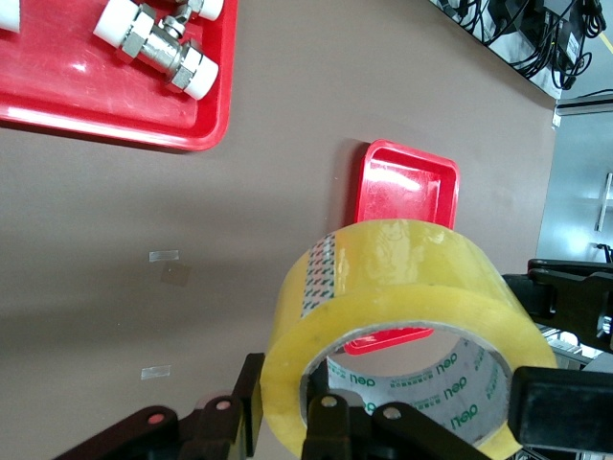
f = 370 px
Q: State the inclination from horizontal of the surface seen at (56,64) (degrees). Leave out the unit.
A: 1
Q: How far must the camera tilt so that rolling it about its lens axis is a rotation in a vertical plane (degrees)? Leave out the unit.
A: 50
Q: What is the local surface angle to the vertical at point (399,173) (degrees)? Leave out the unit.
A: 89
